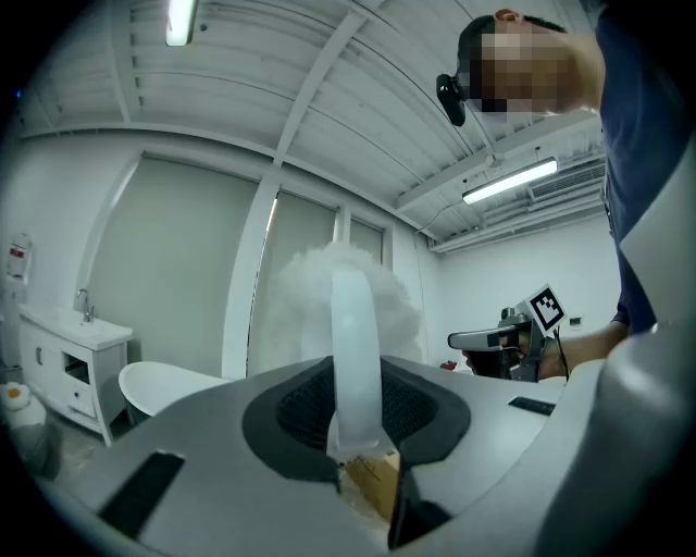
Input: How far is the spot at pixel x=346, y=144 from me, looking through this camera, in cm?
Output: That's 142.7 cm.
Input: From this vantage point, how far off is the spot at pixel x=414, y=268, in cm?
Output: Roughly 255.3 cm from the viewpoint.
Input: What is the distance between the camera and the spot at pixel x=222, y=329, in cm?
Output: Approximately 117.6 cm.
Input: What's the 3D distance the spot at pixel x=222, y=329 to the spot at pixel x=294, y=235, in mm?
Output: Around 1163 mm, point to point.
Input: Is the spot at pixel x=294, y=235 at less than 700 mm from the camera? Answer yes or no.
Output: no
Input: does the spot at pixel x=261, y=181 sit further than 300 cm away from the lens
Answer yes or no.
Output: no
